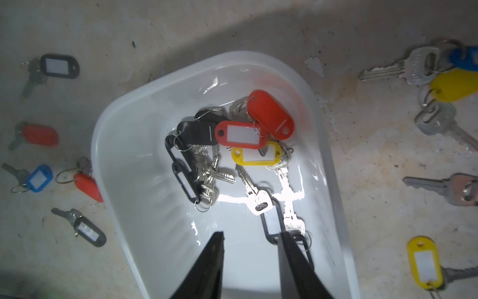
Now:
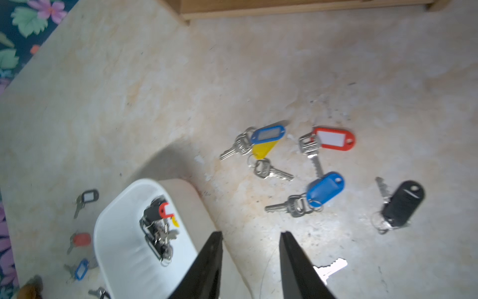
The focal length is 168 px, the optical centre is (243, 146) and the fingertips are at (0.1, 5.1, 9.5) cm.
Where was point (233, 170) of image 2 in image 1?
[376, 104]
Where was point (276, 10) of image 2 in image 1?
out of view
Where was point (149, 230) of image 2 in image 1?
[184, 156]
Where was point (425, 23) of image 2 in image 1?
out of view
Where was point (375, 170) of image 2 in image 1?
out of view
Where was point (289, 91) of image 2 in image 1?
out of view
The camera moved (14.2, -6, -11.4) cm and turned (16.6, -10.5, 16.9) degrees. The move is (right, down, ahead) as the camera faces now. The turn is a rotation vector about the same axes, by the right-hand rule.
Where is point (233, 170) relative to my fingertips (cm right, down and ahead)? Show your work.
Match in image 1: (376, 104)
Lens distortion: small
Without the rotation = (376, 104) rotated by (-16.6, 10.5, -16.9) degrees = (409, 105)
Parallax in x = 409 - 233 = 176 px
Pixels from centre = 409 - 243 = 166 px
Depth = (focal length * move right - pixels from centre * move ahead) / parallax = (168 * 14.2 - 166 * (-11.4)) / 176 = (2385.6 - (-1892.4)) / 176 = 4278 / 176 = 24.3 cm
Right of the camera: about -1.5 cm
Down from the camera: about 3.1 cm
From the fingertips = (right, down, depth) - fingertips = (-1.5, 3.1, 24.3) - (0.1, 5.1, 9.5) = (-1.6, -2.0, 14.8) cm
Is that point where the fingertips would close? no
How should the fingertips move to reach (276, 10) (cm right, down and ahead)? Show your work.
Match in image 1: out of view, so can't triangulate
Depth: about 21.1 cm
Right of the camera: about 4.2 cm
Down from the camera: about -16.0 cm
From the fingertips = (right, down, depth) - fingertips = (4.2, -16.0, 21.1) - (0.1, 5.1, 9.5) = (4.1, -21.1, 11.6) cm
Is that point where the fingertips would close? no
